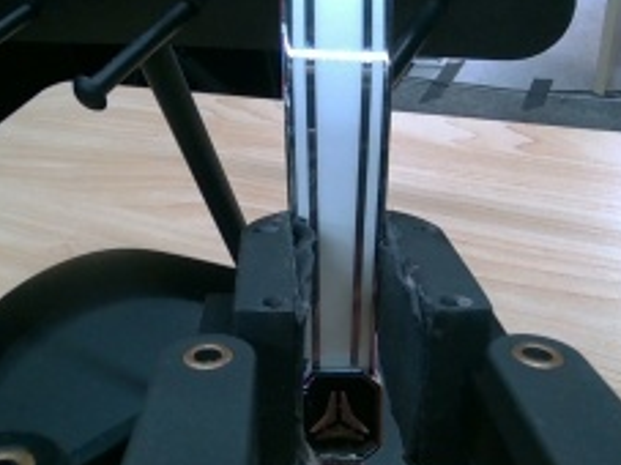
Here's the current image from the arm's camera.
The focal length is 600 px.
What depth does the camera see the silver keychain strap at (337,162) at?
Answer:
around 0.094 m
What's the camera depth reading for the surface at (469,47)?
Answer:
around 0.124 m
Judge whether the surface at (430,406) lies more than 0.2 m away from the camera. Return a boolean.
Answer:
false
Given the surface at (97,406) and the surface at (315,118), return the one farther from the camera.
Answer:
the surface at (97,406)
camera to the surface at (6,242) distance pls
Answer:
around 0.409 m
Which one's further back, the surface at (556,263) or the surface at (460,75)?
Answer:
the surface at (460,75)
